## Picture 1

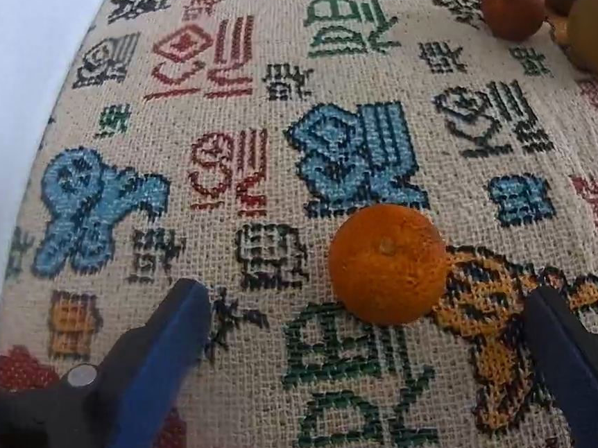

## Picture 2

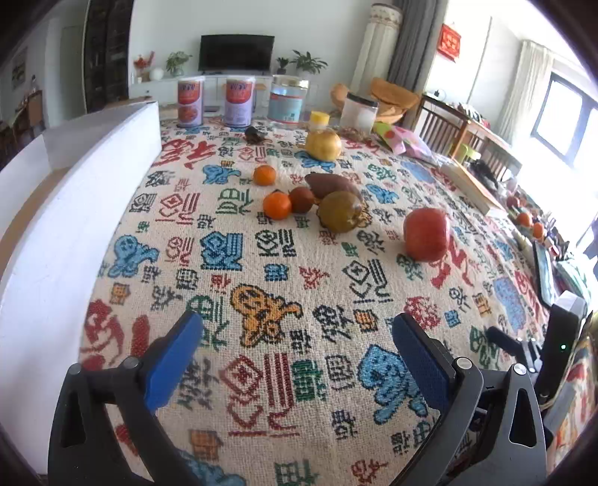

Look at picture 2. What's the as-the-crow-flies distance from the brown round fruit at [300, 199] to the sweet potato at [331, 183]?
5.0 centimeters
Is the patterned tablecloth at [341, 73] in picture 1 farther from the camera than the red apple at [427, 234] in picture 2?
No
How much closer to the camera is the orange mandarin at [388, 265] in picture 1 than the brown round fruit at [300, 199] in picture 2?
16.5 centimeters
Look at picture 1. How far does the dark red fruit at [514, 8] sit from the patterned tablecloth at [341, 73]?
8.6 centimeters
